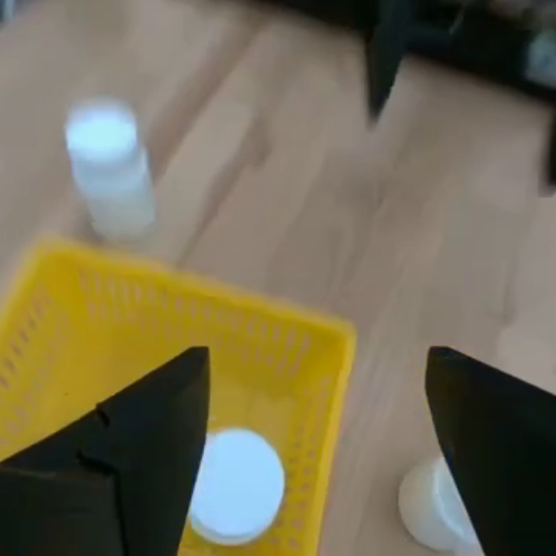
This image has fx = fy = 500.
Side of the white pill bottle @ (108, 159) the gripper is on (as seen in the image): right
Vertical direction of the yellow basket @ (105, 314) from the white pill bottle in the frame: down
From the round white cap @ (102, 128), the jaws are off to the right as seen in the photo.
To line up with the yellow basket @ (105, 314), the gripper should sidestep left.
